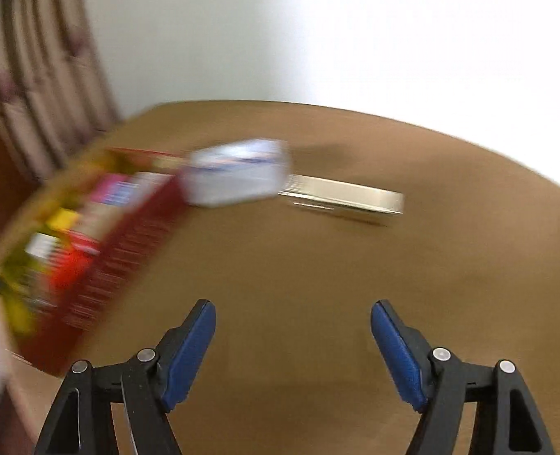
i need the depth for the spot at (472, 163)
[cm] 23.7
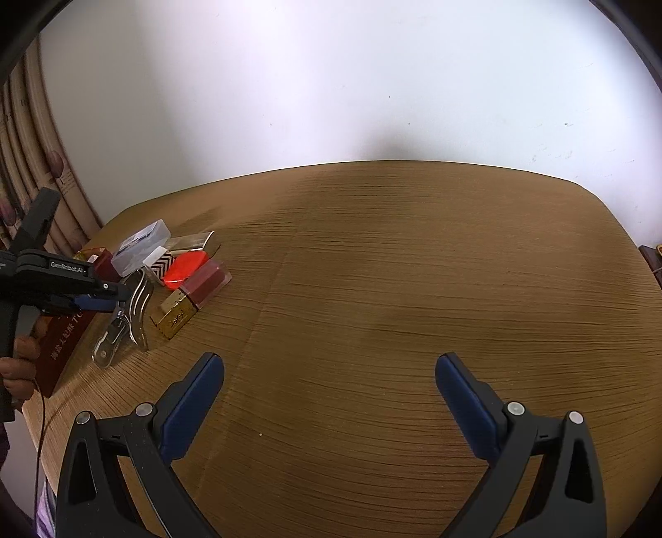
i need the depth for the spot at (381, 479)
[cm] 9.1
